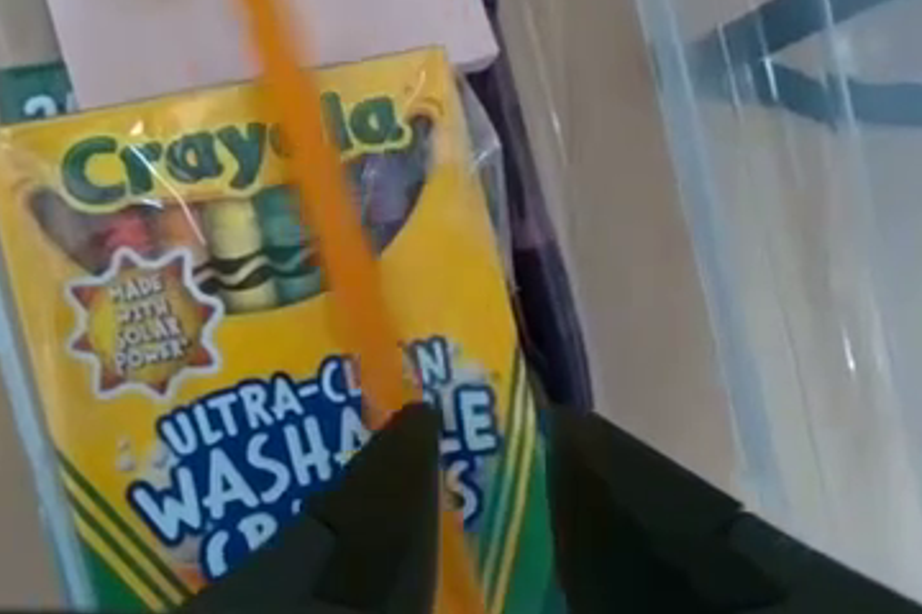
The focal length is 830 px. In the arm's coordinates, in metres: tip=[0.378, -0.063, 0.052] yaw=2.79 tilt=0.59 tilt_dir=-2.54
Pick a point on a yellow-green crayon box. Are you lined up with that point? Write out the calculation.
Yellow-green crayon box: pixel (201, 397)
Where the gripper would land: (428, 451)
Error right in the image: about -0.032 m
Error up in the image: about 0.007 m
Image right, in the arm's axes = (cos(yaw), sin(yaw)) = (cos(2.79), sin(2.79)) = (-0.939, 0.344)
Image up, in the arm's axes = (-sin(yaw), cos(yaw)) = (-0.344, -0.939)
Move = error right * image right + error up * image up = -0.032 * (-0.939, 0.344) + 0.007 * (-0.344, -0.939) = (0.028, -0.018) m
Target = tip + move = (0.378, -0.063) + (0.028, -0.018) = (0.406, -0.081) m
Distance to move = sqrt(0.028^2 + (-0.018)^2) = 0.033 m
Lined up (within 0.02 m)? 0.033 >= 0.02, so no
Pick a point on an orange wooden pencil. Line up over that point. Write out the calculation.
Orange wooden pencil: pixel (364, 328)
Where the gripper would land: (428, 451)
Error right in the image: about -0.009 m
Error up in the image: about 0.018 m
Image right, in the arm's axes = (cos(yaw), sin(yaw)) = (cos(2.79), sin(2.79)) = (-0.939, 0.344)
Image up, in the arm's axes = (-sin(yaw), cos(yaw)) = (-0.344, -0.939)
Move = error right * image right + error up * image up = -0.009 * (-0.939, 0.344) + 0.018 * (-0.344, -0.939) = (0.002, -0.020) m
Target = tip + move = (0.378, -0.063) + (0.002, -0.020) = (0.380, -0.083) m
Distance to move = sqrt(0.002^2 + (-0.020)^2) = 0.02010 m
Lined up before moving (within 0.02 m)? 0.02010 >= 0.02, so no
